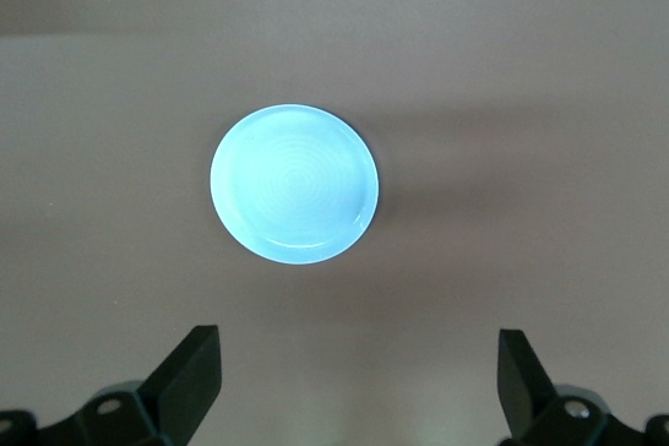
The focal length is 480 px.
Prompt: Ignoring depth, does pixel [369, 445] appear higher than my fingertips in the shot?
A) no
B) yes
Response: A) no

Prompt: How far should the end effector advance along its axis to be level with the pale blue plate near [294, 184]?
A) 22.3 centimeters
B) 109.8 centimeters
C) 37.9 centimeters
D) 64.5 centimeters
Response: C) 37.9 centimeters

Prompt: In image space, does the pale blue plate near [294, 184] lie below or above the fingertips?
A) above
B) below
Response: A) above

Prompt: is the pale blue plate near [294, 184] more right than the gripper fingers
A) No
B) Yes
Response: A) No

